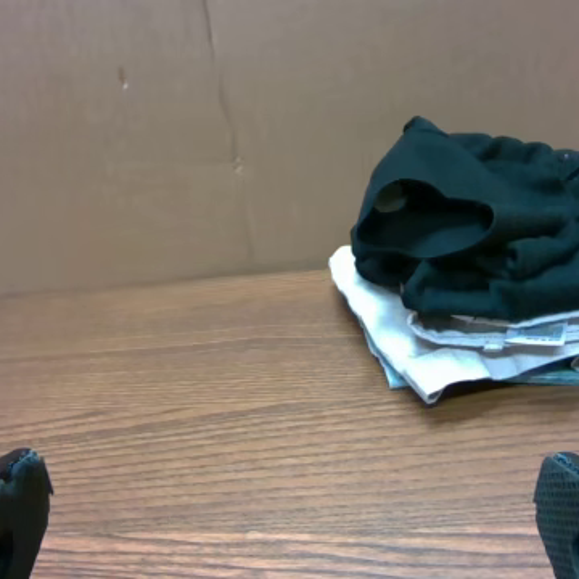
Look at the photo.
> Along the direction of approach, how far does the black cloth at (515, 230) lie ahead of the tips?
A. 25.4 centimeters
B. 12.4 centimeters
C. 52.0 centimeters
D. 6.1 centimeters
A. 25.4 centimeters
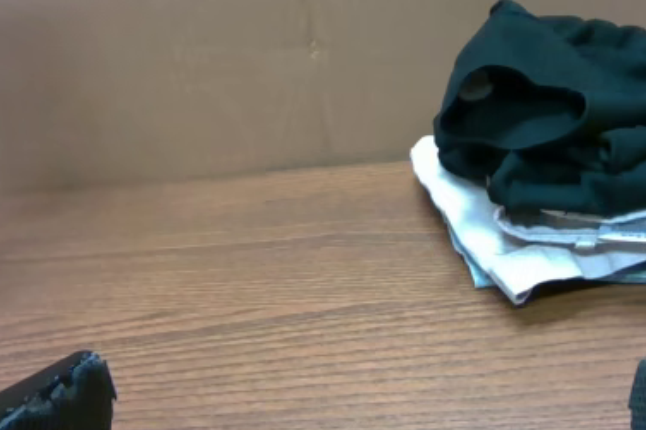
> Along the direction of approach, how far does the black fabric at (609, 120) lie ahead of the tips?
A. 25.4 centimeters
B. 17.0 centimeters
A. 25.4 centimeters
